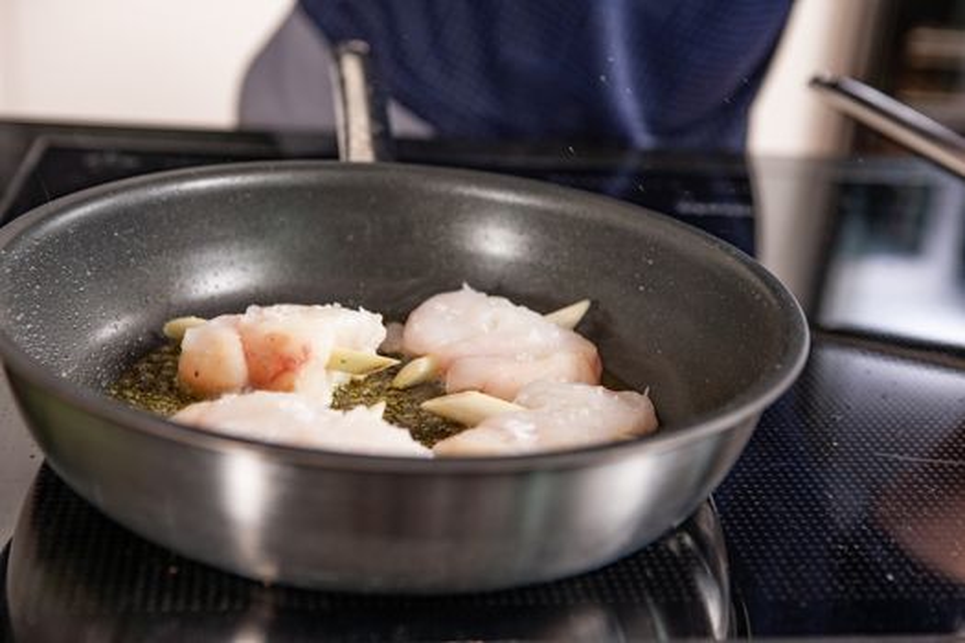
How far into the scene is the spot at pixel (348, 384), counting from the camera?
78.9 centimetres
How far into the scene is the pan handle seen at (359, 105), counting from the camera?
94.7 centimetres
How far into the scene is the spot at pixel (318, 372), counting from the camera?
76.2 centimetres
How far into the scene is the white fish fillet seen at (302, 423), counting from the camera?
68.2 centimetres
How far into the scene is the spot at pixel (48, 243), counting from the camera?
76.2 centimetres
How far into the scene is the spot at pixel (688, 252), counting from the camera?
81.2 centimetres
